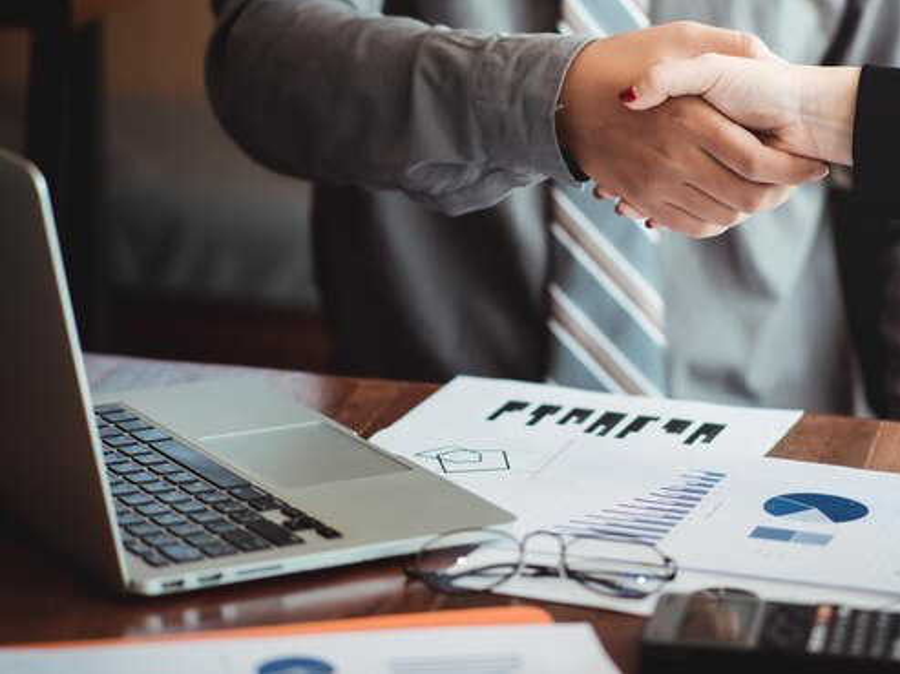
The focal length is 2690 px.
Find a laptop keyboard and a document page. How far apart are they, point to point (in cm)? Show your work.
Laptop keyboard: pixel (188, 499), depth ≈ 137.7 cm
Document page: pixel (816, 521), depth ≈ 140.0 cm
Difference across the image ≈ 32.4 cm
Depth difference = 140.0 - 137.7 = 2.3 cm
Distance = √(difference across the image² + depth difference²) = √(32.4² + 2.3²) = 32.5 cm
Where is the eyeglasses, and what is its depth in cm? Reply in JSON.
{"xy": [510, 561], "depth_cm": 134.0}
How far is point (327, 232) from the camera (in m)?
2.08
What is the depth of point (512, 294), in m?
1.99
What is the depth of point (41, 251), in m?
1.23
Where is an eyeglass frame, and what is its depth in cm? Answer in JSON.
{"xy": [535, 568], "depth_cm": 133.2}
